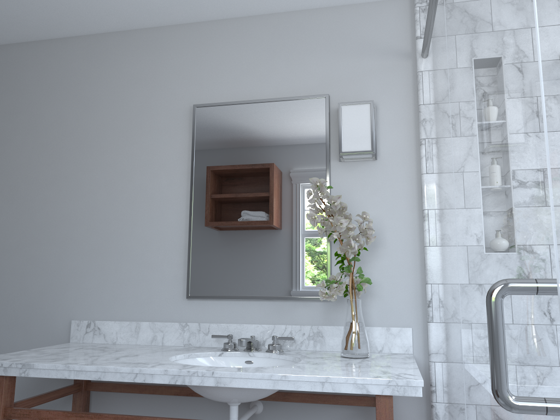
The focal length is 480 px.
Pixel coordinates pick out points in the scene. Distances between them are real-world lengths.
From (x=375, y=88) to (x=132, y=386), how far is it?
181 centimetres

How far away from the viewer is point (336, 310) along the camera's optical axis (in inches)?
86.3

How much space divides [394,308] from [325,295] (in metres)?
0.40

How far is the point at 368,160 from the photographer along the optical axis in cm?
227

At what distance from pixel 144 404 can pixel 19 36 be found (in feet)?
6.97

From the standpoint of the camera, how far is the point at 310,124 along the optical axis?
2328 mm

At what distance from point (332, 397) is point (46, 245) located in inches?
65.1

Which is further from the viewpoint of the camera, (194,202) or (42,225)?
(42,225)

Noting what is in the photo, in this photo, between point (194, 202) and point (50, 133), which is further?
point (50, 133)

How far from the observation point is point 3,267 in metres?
2.59

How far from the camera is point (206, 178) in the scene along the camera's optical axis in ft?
7.87

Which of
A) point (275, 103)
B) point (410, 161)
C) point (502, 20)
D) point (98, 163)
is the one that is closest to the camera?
point (410, 161)

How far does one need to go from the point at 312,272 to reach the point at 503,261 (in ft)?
3.17

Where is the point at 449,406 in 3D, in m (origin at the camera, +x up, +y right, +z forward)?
(-1.02, 0.88, 2.53)

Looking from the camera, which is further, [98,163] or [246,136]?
[98,163]

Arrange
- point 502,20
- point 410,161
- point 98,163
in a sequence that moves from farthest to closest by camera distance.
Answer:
point 502,20, point 98,163, point 410,161

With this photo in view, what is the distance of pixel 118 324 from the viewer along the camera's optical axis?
7.82ft

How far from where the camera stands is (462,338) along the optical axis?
2379 millimetres

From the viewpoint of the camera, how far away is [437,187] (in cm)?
317

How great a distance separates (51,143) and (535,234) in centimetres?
260

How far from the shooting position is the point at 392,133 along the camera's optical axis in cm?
227

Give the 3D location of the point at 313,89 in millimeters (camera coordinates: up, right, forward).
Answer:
(592, 165, 2383)

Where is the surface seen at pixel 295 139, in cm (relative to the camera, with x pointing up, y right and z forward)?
(34, 7, 233)
